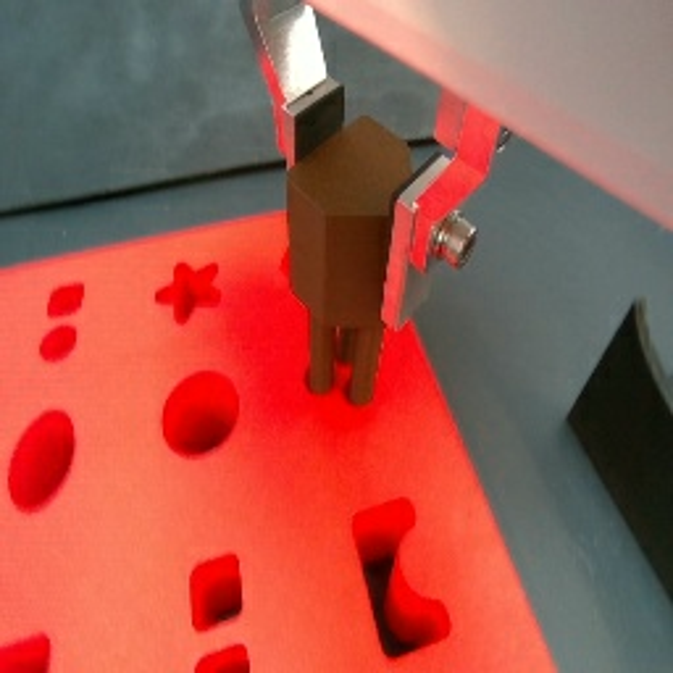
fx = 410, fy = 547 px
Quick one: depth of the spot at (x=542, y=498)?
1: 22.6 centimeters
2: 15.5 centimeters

1

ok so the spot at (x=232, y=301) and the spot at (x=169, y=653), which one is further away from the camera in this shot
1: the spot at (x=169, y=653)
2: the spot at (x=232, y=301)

2

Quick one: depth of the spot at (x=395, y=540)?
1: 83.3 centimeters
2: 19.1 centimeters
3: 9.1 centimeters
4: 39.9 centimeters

2

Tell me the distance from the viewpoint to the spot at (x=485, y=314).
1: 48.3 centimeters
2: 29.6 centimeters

2

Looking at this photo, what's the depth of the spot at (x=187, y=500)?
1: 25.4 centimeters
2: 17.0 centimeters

2

